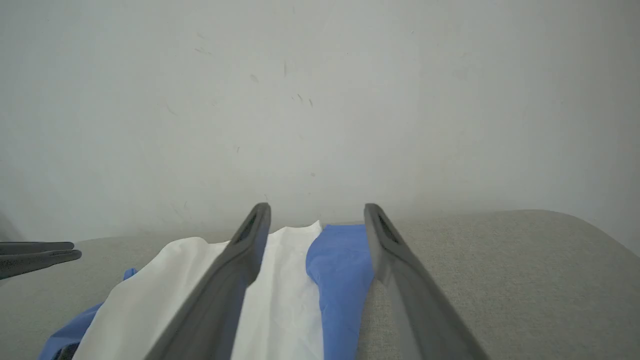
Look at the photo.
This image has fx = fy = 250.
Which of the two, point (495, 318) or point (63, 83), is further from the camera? point (63, 83)
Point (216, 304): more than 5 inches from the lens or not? no
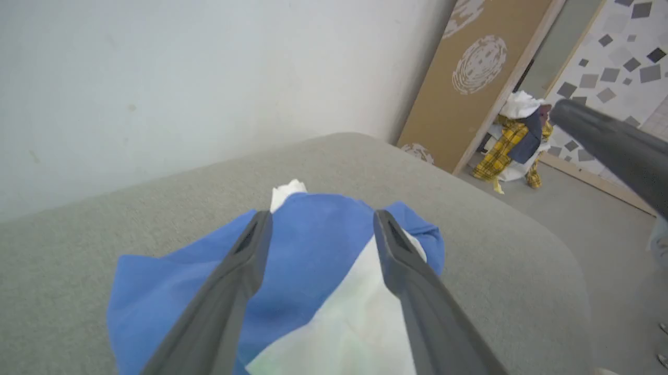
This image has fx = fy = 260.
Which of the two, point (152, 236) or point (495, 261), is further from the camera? point (495, 261)
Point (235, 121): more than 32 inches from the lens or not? no
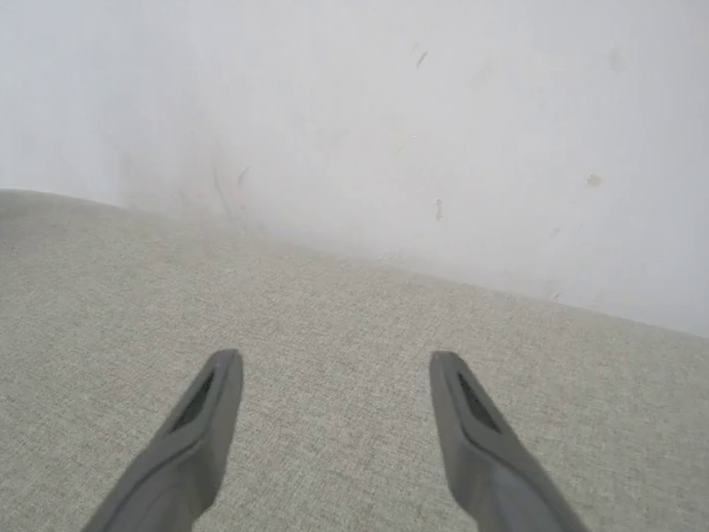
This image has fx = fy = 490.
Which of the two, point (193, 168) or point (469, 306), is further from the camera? point (193, 168)
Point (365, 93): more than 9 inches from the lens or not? yes
